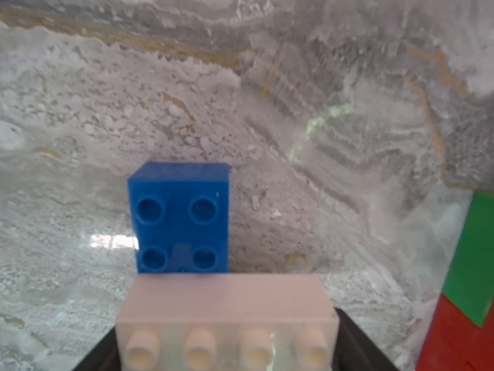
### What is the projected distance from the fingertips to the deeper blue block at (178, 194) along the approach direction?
0.7 cm

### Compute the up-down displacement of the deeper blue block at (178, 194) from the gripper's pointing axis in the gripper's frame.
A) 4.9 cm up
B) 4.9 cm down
A

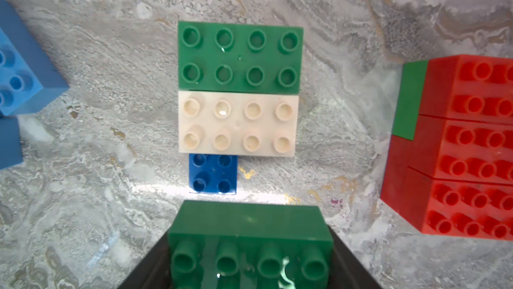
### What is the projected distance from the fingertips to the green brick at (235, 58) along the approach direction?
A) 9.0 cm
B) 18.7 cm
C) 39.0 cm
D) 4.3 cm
D

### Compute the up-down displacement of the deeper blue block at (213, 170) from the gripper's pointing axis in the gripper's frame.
0.4 cm up

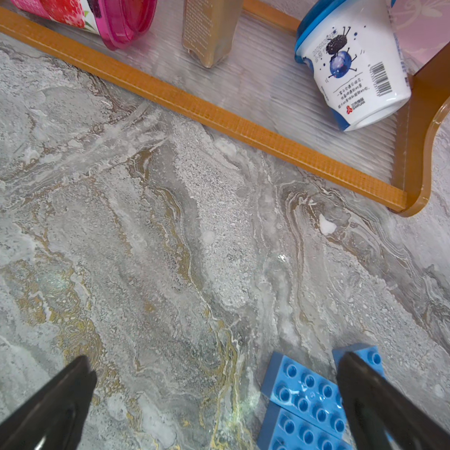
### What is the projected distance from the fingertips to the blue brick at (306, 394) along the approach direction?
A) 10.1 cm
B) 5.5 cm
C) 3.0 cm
B

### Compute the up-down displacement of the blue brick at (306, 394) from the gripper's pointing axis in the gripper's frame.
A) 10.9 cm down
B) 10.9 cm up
A

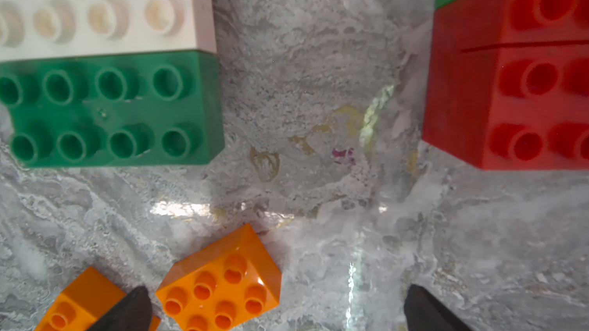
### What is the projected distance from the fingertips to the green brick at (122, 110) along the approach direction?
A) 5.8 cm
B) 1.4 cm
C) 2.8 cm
B

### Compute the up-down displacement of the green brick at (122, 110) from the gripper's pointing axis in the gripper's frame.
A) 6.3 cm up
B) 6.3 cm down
A

